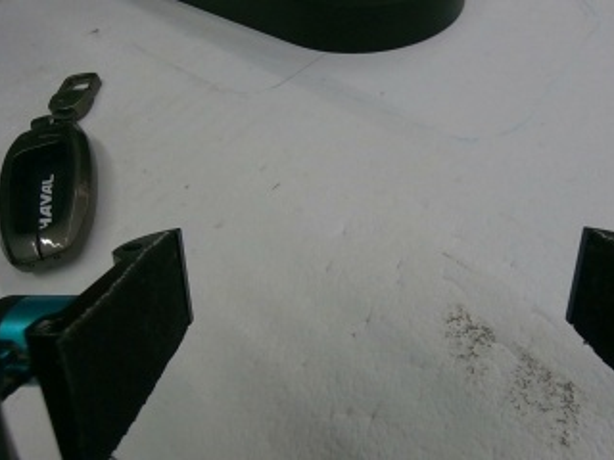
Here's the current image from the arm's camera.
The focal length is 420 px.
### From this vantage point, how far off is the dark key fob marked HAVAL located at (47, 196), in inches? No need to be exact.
7 inches

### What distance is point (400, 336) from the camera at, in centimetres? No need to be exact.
15 centimetres

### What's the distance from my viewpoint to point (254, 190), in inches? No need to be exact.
8 inches

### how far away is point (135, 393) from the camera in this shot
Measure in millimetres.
76 millimetres

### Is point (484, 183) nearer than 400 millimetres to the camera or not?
yep

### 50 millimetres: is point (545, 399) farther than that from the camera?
yep

